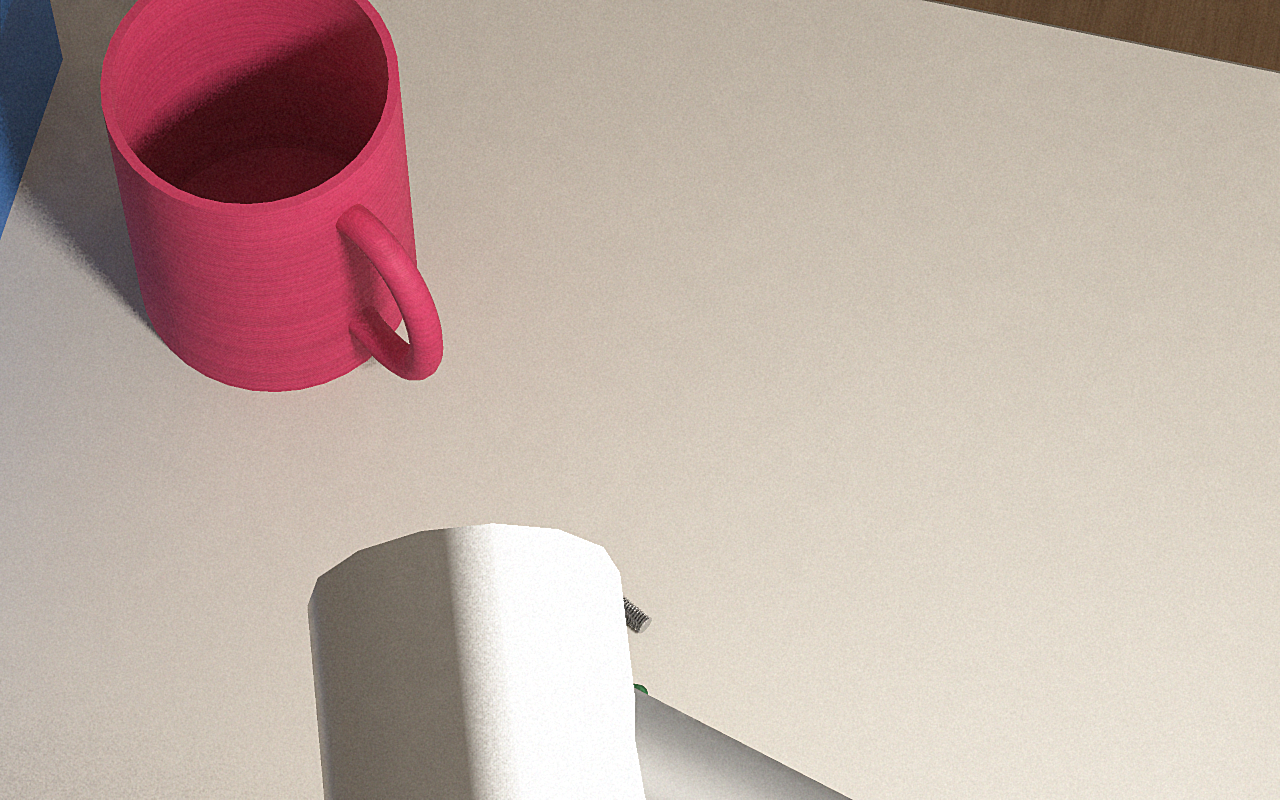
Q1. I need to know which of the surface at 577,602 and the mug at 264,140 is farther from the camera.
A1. The mug at 264,140

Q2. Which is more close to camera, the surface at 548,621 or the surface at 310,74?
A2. The surface at 548,621

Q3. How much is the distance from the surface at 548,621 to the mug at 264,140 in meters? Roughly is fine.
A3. 0.5 metres

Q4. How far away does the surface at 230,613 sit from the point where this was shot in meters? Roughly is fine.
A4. 1.4 metres

